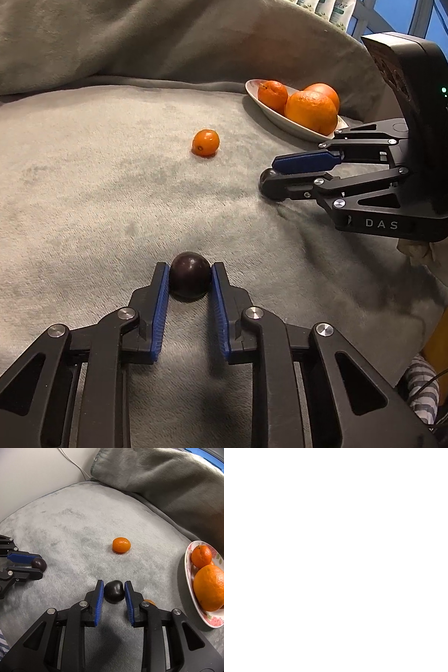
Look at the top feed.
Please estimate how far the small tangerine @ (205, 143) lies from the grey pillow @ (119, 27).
~20.7 cm
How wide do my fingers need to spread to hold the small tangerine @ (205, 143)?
~2.4 cm
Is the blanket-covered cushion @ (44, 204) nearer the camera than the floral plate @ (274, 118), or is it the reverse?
the blanket-covered cushion
